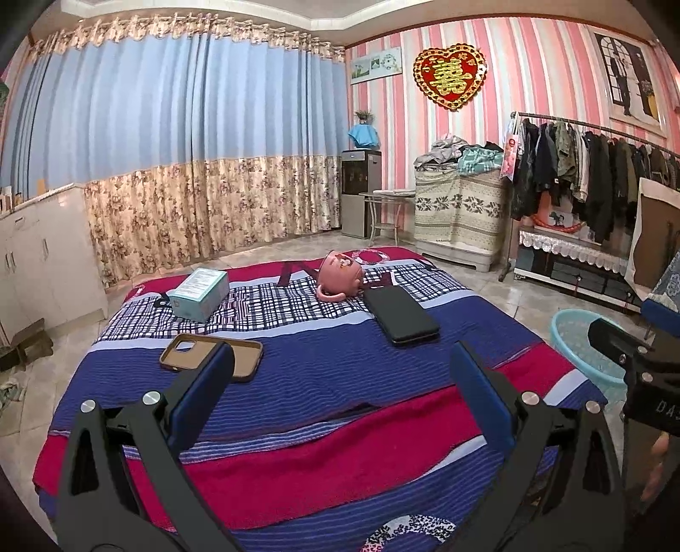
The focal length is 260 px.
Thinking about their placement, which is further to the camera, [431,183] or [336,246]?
[336,246]

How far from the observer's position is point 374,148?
2.803 metres

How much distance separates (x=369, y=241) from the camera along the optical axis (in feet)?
9.251

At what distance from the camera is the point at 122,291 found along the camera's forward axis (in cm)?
160.3

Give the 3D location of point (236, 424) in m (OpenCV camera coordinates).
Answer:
(-0.107, 0.159, 0.221)

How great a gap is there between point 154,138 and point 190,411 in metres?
2.479

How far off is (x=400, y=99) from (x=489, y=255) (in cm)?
196.5

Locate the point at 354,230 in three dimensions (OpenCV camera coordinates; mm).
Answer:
(170, -464, 3050)

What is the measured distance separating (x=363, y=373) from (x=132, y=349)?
1.149 feet

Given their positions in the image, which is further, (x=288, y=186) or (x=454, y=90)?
(x=288, y=186)

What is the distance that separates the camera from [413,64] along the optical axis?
216.1cm

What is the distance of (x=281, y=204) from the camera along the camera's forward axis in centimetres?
275.4

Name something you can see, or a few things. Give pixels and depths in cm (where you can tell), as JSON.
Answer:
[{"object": "teal box", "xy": [199, 294], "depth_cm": 39.7}, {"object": "clothes rack", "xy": [595, 170]}, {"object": "covered cabinet", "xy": [459, 212], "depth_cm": 195.2}, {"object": "brown phone case", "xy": [246, 356], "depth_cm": 32.3}, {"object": "light-blue basket", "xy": [582, 340]}, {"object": "black flat case", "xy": [400, 313], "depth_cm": 40.2}]

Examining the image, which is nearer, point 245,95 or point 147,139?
point 147,139

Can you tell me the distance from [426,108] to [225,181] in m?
2.190

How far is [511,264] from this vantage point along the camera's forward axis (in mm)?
1971

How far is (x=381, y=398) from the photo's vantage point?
0.259m

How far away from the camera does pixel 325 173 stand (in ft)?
9.697
